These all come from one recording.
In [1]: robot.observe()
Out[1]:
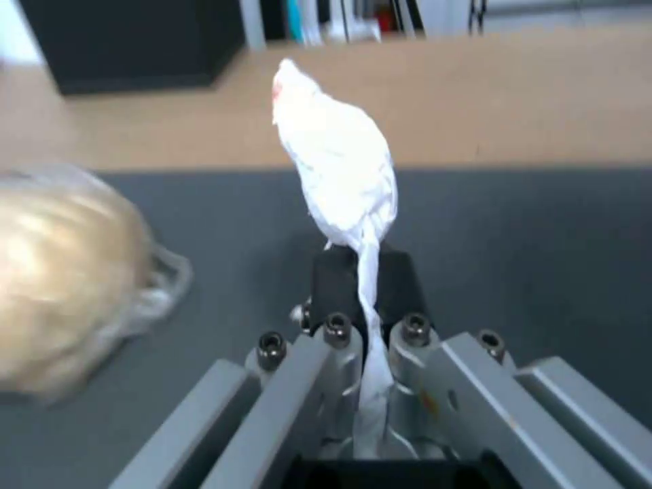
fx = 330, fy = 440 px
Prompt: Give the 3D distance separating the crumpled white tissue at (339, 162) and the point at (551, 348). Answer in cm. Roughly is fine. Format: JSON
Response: {"answer_cm": 11}

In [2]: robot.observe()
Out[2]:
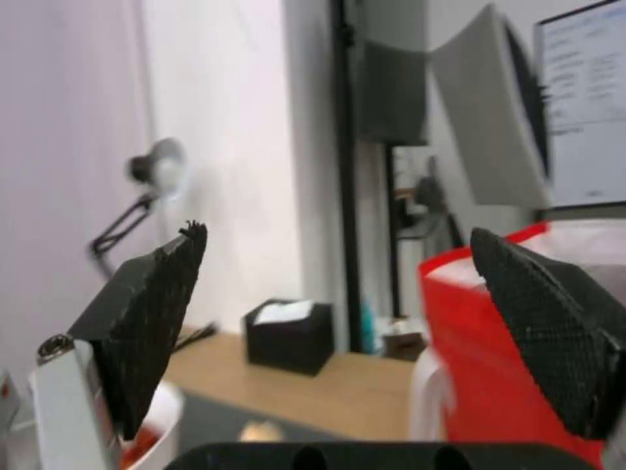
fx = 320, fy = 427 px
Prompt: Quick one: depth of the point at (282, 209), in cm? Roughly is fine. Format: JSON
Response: {"answer_cm": 85}

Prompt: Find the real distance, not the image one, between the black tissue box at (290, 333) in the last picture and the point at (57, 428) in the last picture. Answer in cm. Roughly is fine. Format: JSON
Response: {"answer_cm": 67}

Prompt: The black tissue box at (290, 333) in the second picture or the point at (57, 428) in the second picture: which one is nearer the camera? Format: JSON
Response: {"answer": "point at (57, 428) in the second picture"}

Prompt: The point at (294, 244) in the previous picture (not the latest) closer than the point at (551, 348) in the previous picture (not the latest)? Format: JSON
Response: {"answer": false}

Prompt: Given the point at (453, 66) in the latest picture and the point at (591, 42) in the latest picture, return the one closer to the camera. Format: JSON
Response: {"answer": "point at (453, 66) in the latest picture"}

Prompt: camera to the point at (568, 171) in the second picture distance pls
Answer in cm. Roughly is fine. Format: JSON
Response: {"answer_cm": 226}

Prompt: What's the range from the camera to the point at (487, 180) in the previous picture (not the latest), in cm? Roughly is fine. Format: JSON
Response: {"answer_cm": 22}

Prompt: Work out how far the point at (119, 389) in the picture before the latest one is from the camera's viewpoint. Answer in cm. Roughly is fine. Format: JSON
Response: {"answer_cm": 14}

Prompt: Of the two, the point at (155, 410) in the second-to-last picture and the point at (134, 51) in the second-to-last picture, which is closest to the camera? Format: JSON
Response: {"answer": "point at (155, 410) in the second-to-last picture"}

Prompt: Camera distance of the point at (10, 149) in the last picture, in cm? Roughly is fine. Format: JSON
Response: {"answer_cm": 81}

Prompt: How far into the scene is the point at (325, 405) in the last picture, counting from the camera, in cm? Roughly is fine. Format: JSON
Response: {"answer_cm": 63}

